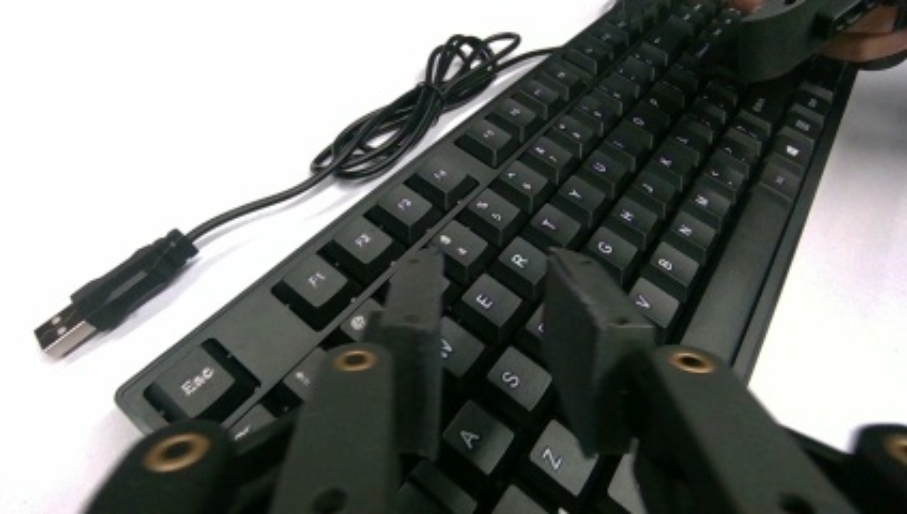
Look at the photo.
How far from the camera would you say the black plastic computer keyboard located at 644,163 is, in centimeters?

18.7 centimeters

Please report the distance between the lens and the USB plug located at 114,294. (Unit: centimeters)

13.2 centimeters

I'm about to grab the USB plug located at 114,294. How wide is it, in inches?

0.5 inches

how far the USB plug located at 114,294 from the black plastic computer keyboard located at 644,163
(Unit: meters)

0.189 meters

